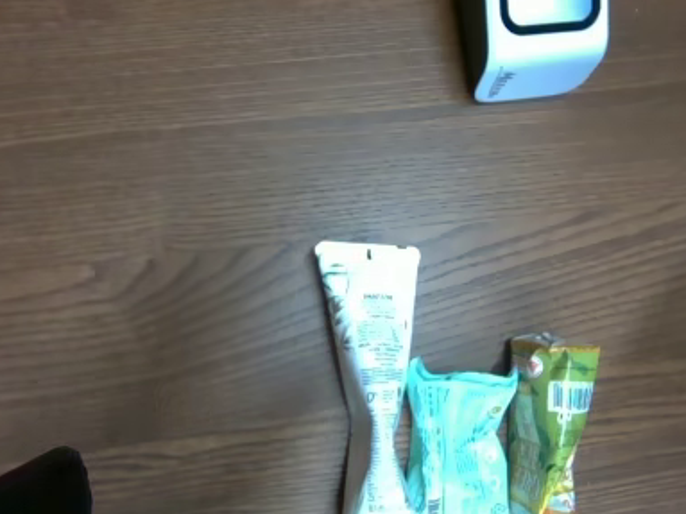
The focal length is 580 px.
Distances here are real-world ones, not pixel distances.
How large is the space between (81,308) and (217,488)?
15.0 cm

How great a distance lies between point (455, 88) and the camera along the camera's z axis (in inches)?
17.41

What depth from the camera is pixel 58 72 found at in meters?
0.418

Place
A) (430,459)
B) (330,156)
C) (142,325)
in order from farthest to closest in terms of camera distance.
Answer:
1. (330,156)
2. (142,325)
3. (430,459)

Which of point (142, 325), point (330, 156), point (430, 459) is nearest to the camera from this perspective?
point (430, 459)

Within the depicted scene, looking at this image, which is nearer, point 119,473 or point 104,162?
point 119,473

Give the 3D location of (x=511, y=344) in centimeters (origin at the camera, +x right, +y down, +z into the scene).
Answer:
(12.4, 6.5, 42.0)

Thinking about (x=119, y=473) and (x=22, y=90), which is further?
(x=22, y=90)

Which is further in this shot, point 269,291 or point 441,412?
point 269,291

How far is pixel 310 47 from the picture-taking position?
43.6 cm

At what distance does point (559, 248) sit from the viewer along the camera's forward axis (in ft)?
1.423

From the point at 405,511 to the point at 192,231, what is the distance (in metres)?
0.233

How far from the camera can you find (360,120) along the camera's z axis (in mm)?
432

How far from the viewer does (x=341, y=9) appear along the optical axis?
1.448 ft

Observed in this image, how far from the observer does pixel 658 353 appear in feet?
1.412

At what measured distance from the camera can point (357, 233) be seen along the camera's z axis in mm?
420

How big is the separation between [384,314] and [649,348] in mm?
217

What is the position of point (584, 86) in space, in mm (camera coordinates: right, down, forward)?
(192, -135, 452)

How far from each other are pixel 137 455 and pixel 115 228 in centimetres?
15.3

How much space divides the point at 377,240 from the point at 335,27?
0.163 meters

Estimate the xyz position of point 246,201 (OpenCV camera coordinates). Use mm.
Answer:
(-67, -39, 418)

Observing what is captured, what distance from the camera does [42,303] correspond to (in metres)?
0.397

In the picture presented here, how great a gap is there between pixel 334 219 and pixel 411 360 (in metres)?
0.115
